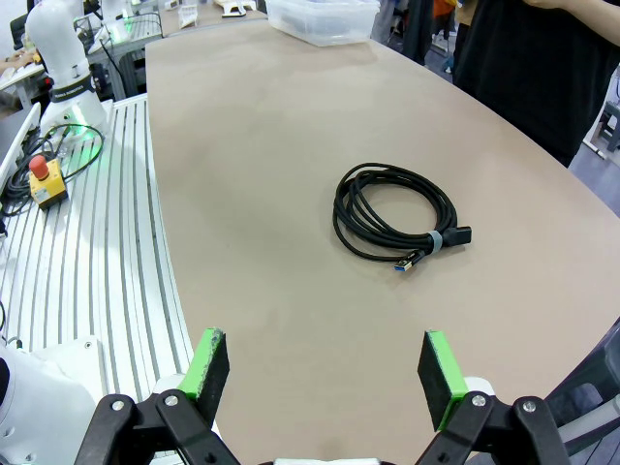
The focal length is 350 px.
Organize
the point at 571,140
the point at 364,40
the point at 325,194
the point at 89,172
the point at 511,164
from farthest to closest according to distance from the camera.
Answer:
the point at 364,40 → the point at 89,172 → the point at 571,140 → the point at 511,164 → the point at 325,194

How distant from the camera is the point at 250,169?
42.9 centimetres

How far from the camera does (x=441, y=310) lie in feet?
0.977

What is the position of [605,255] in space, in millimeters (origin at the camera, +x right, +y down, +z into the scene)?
(384, 20, 343)

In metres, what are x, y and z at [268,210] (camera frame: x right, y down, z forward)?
(-0.046, -0.032, 0.378)

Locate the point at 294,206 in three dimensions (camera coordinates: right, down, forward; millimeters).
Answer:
(-19, -36, 383)

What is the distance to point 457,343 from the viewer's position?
27.5 centimetres

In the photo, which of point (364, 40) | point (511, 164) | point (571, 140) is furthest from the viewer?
point (364, 40)

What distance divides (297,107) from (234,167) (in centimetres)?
18.4

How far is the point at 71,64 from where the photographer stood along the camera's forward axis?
25.59 inches

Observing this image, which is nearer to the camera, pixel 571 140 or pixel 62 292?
pixel 62 292

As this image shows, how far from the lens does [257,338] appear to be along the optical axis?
27.7 cm

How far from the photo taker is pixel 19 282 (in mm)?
469

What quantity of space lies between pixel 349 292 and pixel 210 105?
422 millimetres

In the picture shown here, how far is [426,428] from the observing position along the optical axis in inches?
8.94

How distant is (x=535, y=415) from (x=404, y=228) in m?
0.295

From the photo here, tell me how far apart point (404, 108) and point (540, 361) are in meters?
0.451

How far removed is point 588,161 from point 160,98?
2.993 m

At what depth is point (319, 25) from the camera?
2.376 feet

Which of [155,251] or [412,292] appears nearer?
[412,292]

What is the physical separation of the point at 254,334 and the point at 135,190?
0.492 m

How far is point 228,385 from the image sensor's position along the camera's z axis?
25.0 centimetres

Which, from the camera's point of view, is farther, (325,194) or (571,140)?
(571,140)
